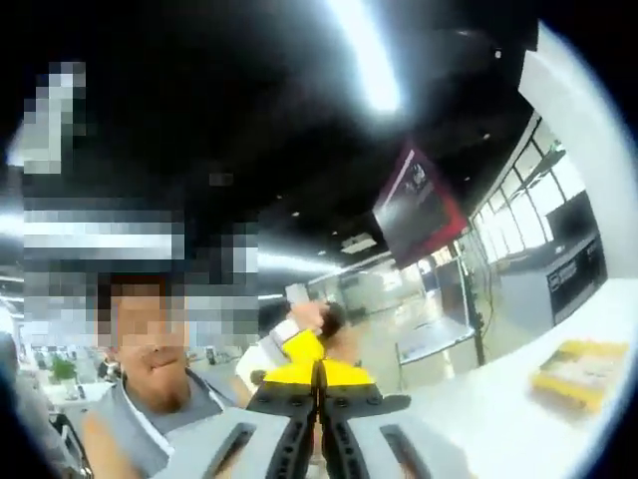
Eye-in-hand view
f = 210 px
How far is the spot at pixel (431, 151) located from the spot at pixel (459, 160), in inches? 25.8 in.
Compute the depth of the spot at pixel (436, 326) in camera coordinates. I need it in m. 0.712 m.
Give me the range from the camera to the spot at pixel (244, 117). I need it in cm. 139.7 cm.
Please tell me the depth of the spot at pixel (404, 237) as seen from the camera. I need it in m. 0.814 m.
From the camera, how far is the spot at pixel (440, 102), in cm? 143.7 cm.
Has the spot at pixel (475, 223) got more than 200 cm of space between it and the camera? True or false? True.
